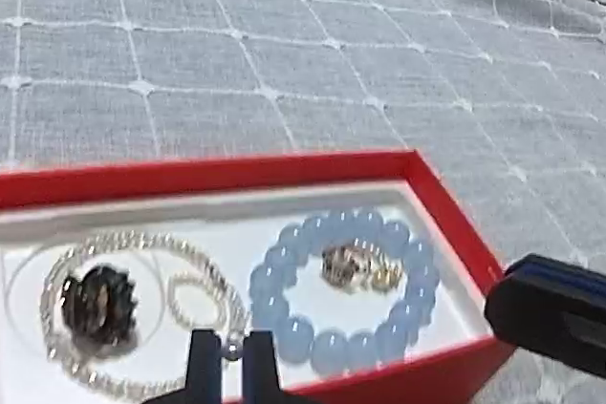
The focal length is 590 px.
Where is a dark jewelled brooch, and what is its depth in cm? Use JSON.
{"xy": [101, 296], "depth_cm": 16.4}
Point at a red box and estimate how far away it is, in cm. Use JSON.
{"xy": [383, 400], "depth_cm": 16.6}
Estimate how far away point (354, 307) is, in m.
0.19
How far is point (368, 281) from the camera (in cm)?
20.0
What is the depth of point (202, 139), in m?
0.30
